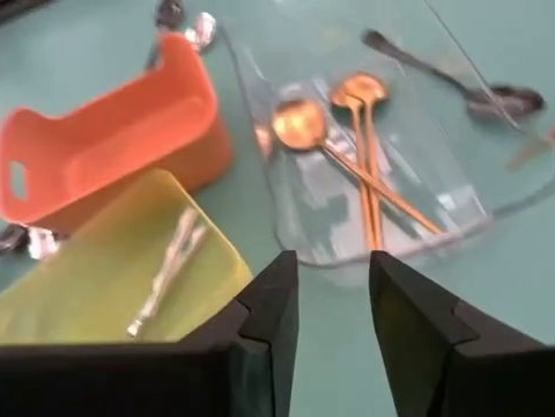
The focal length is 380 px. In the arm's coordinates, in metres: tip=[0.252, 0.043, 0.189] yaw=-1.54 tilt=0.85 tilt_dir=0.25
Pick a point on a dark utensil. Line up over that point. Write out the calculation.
Dark utensil: pixel (520, 100)
Going straight down, the gripper lands at: (378, 345)
Offset right in the picture ≈ 0.141 m
Offset up in the picture ≈ 0.195 m
Picture right, in the arm's axes = (cos(yaw), sin(yaw)) = (cos(-1.54), sin(-1.54)) = (0.031, -1.000)
Picture up, in the arm's axes = (-sin(yaw), cos(yaw)) = (1.000, 0.031)
Move = offset right × picture right + offset up × picture up = 0.141 × (0.031, -1.000) + 0.195 × (1.000, 0.031) = (0.199, -0.135) m
Goal = tip + move = (0.252, 0.043) + (0.199, -0.135) = (0.451, -0.092) m
Length of the move = √(0.199² + (-0.135)²) = 0.240 m
Lined up already (within 0.02 m)? 0.240 ≥ 0.02, so no
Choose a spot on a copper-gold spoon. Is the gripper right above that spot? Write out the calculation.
Copper-gold spoon: pixel (298, 117)
Going straight down, the gripper lands at: (378, 345)
Offset right in the picture ≈ -0.052 m
Offset up in the picture ≈ 0.197 m
Picture right, in the arm's axes = (cos(yaw), sin(yaw)) = (cos(-1.54), sin(-1.54)) = (0.031, -1.000)
Picture up, in the arm's axes = (-sin(yaw), cos(yaw)) = (1.000, 0.031)
Move = offset right × picture right + offset up × picture up = -0.052 × (0.031, -1.000) + 0.197 × (1.000, 0.031) = (0.195, 0.058) m
Goal = tip + move = (0.252, 0.043) + (0.195, 0.058) = (0.447, 0.101) m
Length of the move = √(0.195² + 0.058²) = 0.203 m
Lined up (within 0.02 m)? 0.203 ≥ 0.02, so no
